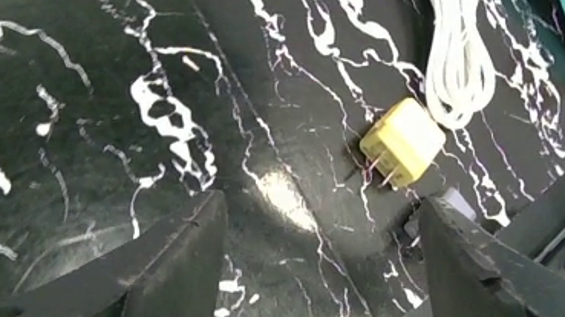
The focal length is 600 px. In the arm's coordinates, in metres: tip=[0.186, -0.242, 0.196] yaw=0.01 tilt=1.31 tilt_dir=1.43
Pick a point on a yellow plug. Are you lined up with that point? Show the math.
Yellow plug: at (406, 140)
Spot straight below the gripper: (144, 299)
Gap right in the picture ≈ 0.144 m
Gap up in the picture ≈ 0.107 m
Picture right, in the arm's axes = (cos(yaw), sin(yaw)) = (cos(0.01), sin(0.01)) = (1.000, 0.010)
Picture up, in the arm's axes = (-sin(yaw), cos(yaw)) = (-0.010, 1.000)
Move = gap right × picture right + gap up × picture up = 0.144 × (1.000, 0.010) + 0.107 × (-0.010, 1.000) = (0.143, 0.108) m
Target = tip + move = (0.186, -0.242) + (0.143, 0.108) = (0.329, -0.134) m
Length of the move = √(0.143² + 0.108²) = 0.179 m
Lined up (within 0.02 m)? 0.179 ≥ 0.02, so no
